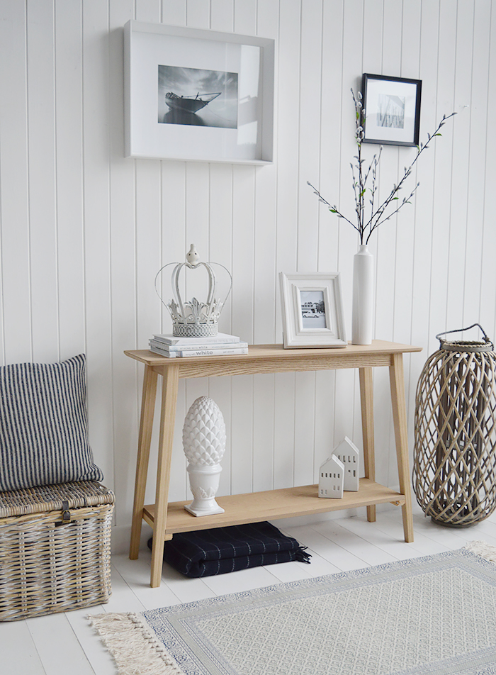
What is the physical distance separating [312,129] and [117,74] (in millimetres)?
788

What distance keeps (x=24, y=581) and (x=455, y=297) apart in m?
2.14

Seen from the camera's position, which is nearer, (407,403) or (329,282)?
(329,282)

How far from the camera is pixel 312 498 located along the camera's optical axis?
8.23ft

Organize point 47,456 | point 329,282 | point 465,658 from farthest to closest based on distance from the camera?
point 329,282
point 47,456
point 465,658

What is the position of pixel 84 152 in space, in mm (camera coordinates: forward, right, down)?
(2270, -561, -634)

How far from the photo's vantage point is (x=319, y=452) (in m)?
2.78

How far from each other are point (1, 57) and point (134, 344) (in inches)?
40.8

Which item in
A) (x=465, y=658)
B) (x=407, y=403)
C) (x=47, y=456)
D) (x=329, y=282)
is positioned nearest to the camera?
(x=465, y=658)

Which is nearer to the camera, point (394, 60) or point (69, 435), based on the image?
point (69, 435)

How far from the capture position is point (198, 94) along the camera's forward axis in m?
2.39

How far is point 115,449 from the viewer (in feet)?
7.93

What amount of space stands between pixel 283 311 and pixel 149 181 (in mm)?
671

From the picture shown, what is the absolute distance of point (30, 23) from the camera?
7.07 feet

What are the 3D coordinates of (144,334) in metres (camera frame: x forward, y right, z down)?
(2.42, -0.38, -0.01)

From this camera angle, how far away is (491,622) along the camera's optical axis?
1939 millimetres

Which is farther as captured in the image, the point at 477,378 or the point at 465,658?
the point at 477,378

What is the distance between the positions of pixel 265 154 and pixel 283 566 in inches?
59.6

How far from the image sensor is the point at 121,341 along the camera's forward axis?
2.39 meters

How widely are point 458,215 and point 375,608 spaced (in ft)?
5.80

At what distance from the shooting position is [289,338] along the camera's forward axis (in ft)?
7.83

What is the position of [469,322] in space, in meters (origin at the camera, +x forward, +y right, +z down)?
(3.08, 1.03, -0.07)

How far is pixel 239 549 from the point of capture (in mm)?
2291
